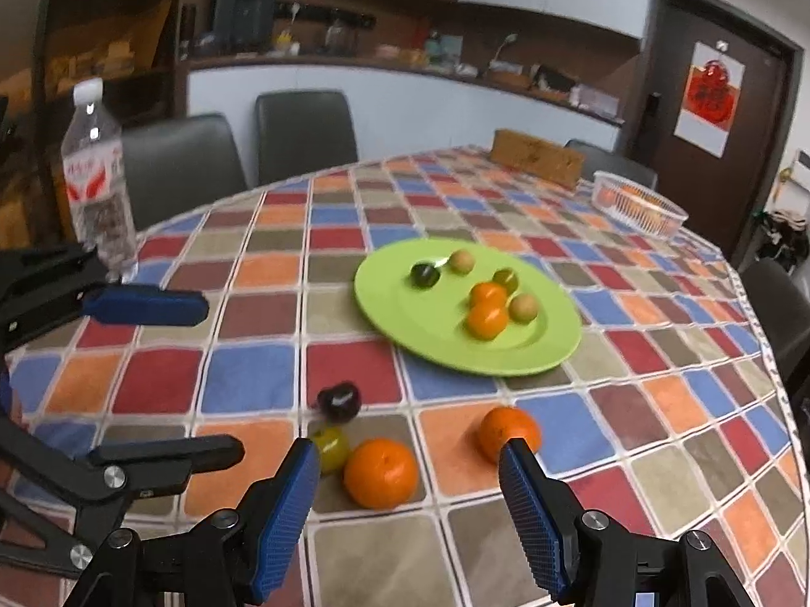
[request] Which has the lower depth value, the green tomato at 333,447 or the wicker box?
[reply] Out of the green tomato at 333,447 and the wicker box, closest to the camera is the green tomato.
[request] Is the large orange at 381,470 nearer to the camera than the white basket, or the other way round?
[reply] In this photo, of the white basket and the large orange at 381,470, the one closer to the camera is the large orange.
[request] In the real world, how wide is the large orange at 381,470? Report lengths in centimeters. A rough figure will do.
[reply] The large orange at 381,470 measures 4 cm across.
[request] I want to know how far the green plate is from the camera. Report lengths in centimeters. A rough figure will do.
[reply] The camera depth at the green plate is 33 cm.
